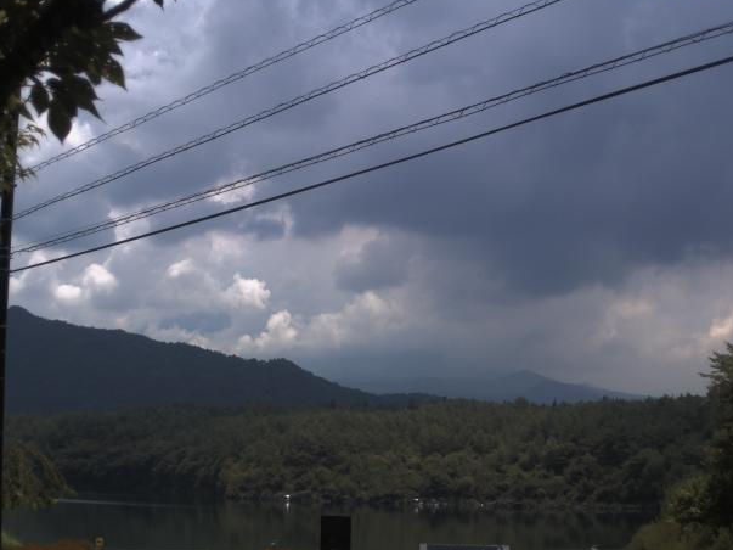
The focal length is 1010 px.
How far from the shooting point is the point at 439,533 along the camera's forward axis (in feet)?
180

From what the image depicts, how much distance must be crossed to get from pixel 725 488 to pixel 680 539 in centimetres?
201

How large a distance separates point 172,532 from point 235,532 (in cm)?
317

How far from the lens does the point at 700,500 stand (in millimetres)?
26383

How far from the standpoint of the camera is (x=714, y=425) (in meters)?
29.7

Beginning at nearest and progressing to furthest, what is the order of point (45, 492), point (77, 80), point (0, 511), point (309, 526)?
point (77, 80), point (0, 511), point (45, 492), point (309, 526)

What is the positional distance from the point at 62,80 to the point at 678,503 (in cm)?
2597

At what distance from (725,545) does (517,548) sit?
2133cm

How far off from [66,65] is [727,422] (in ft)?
85.1

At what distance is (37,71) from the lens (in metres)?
4.19

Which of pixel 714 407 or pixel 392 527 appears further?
pixel 392 527

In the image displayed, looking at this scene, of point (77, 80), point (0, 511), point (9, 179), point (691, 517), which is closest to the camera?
point (77, 80)

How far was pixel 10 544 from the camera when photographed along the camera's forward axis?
22.0 meters

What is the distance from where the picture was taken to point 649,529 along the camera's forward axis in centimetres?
2988

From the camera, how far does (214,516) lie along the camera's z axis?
73.3 metres

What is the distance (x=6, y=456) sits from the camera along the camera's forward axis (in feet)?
73.0

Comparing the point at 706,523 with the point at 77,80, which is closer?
the point at 77,80

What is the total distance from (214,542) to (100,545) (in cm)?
2306

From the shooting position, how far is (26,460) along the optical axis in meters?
22.4

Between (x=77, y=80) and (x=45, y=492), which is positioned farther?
(x=45, y=492)

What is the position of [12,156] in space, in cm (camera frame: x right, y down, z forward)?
(-224, -75, 643)

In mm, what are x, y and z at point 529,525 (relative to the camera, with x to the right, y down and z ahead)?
(11713, 17963, 72692)

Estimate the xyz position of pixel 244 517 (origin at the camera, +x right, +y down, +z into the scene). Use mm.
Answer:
(-8606, 17170, 71632)
